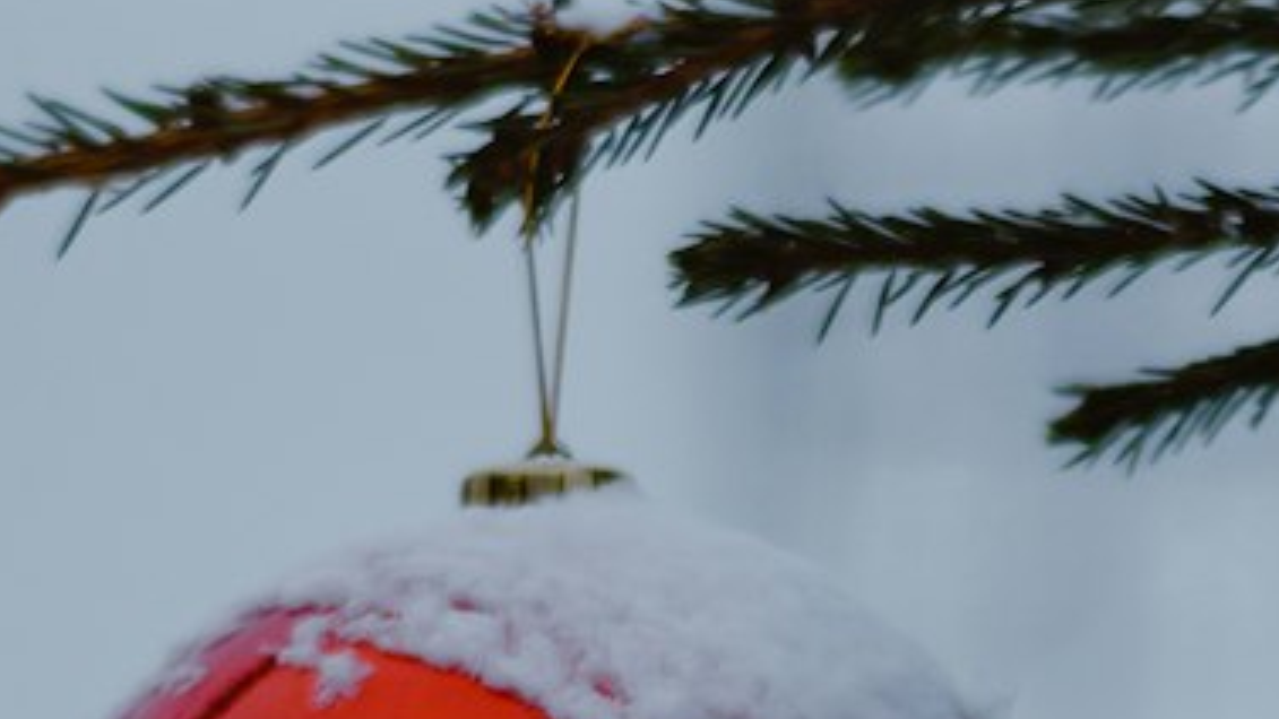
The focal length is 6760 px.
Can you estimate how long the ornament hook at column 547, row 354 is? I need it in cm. 3.6
